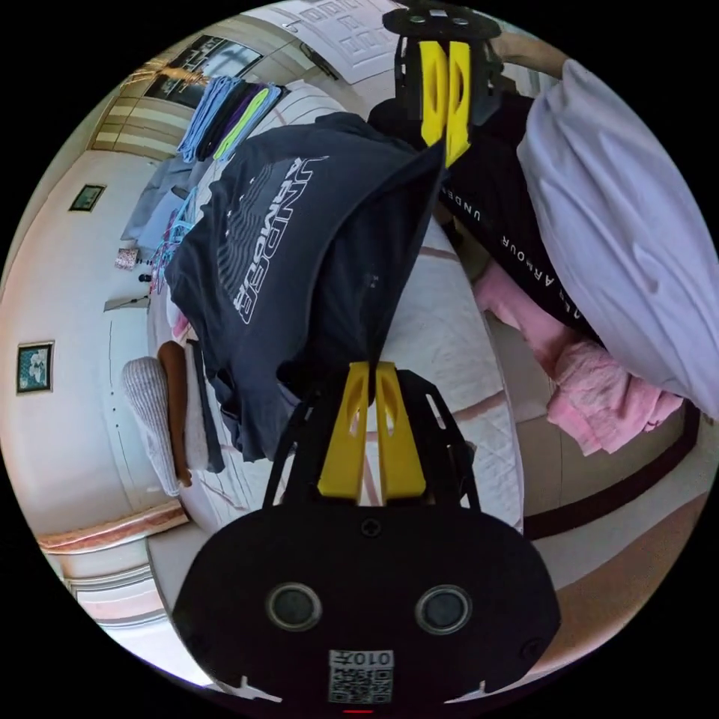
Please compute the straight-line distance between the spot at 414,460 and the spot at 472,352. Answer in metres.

About 0.213 metres, straight-line.

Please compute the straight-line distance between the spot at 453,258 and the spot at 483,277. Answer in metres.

About 0.187 metres, straight-line.

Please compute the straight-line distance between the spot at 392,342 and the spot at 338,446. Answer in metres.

About 0.185 metres, straight-line.

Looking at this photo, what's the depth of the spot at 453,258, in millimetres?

265 millimetres from the camera.

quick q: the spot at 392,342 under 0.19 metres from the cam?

No.

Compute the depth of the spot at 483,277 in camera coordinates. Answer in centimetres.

It's roughly 39.1 centimetres from the lens.

